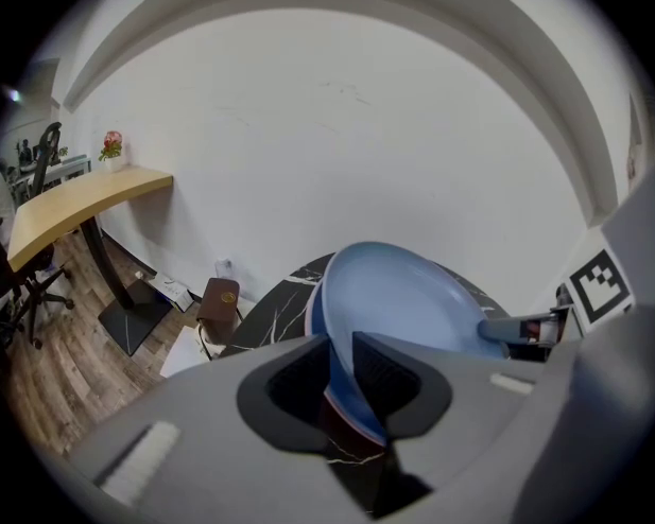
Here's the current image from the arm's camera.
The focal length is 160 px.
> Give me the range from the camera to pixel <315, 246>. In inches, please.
19.0 inches.
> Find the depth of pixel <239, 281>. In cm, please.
It's about 61.5 centimeters away.
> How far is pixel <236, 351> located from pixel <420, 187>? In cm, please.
48.6 centimeters or so.
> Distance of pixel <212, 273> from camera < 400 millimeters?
no
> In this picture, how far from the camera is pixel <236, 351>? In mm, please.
Its depth is about 129 millimeters.
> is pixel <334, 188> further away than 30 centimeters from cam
yes
